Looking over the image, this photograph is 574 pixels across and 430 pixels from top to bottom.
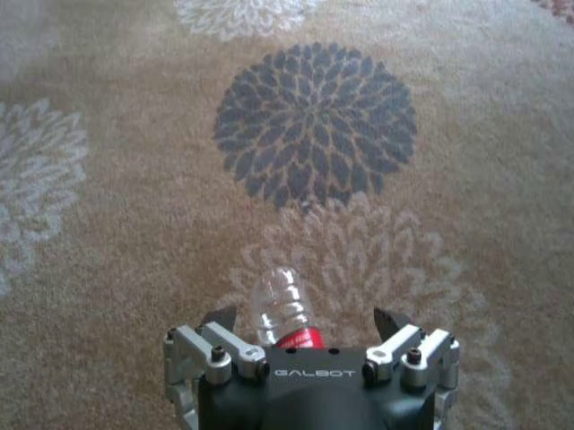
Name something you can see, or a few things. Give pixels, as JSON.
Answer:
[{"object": "clear bottle", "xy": [280, 310]}]

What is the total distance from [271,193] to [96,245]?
0.840 ft

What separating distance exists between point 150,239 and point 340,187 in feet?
0.93

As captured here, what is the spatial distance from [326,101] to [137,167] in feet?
1.13

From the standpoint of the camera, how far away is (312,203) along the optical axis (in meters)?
0.43

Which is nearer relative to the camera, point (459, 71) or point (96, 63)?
point (459, 71)

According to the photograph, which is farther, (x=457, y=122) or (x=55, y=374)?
(x=457, y=122)

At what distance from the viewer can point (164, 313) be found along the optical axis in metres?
0.36

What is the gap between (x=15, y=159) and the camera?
1.700 ft

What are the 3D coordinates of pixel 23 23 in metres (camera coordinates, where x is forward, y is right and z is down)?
(0.793, -0.724, -0.397)

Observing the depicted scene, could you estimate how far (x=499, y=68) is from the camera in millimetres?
573

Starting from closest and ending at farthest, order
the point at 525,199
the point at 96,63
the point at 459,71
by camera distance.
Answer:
the point at 525,199, the point at 459,71, the point at 96,63

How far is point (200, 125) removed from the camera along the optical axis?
53.8cm

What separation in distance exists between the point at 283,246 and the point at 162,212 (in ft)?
0.63

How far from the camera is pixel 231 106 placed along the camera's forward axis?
563 millimetres

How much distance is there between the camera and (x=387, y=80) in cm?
57.6

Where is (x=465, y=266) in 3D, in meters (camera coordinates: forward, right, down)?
(0.368, 0.220, 0.045)

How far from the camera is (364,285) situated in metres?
0.36
